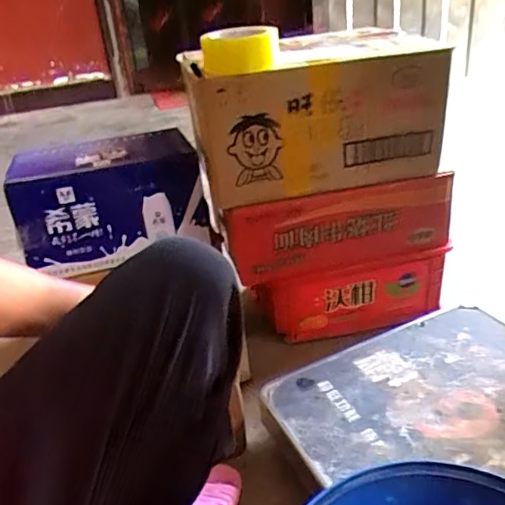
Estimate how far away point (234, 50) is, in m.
0.752
